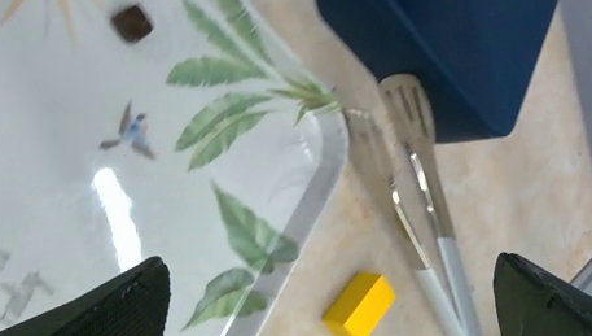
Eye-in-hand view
distance camera to point (179,254) (millimetres) = 333
distance camera to point (303,238) (millimetres) = 377
distance camera to point (565,301) (millimetres) = 102
distance camera to point (498,104) (millimetres) = 437
distance camera to point (394,5) (millimetres) = 373
distance camera to point (579,96) (millimetres) = 720
point (393,104) camera depth (millimetres) = 447
d(point (303,238), point (579,96)) (millimetres) = 523
